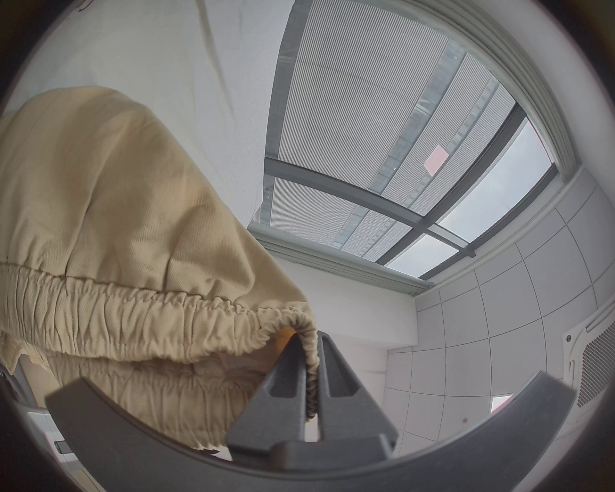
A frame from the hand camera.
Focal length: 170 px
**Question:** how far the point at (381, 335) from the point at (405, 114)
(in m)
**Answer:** The point at (381, 335) and the point at (405, 114) are 2.37m apart.

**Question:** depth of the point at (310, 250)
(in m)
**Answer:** The distance between the lens and the point at (310, 250) is 1.89m.

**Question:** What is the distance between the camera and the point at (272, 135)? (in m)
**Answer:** The camera is separated from the point at (272, 135) by 1.15m.

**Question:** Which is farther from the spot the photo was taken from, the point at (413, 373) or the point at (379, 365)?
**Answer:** Of the point at (413, 373) and the point at (379, 365), the more remote from the camera is the point at (379, 365).

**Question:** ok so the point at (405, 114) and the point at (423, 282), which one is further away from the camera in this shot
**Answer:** In terms of distance to the camera, between the point at (405, 114) and the point at (423, 282) the larger belongs to the point at (423, 282).

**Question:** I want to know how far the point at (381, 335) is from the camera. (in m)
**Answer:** Relative to the camera, the point at (381, 335) sits at a depth of 1.93m.

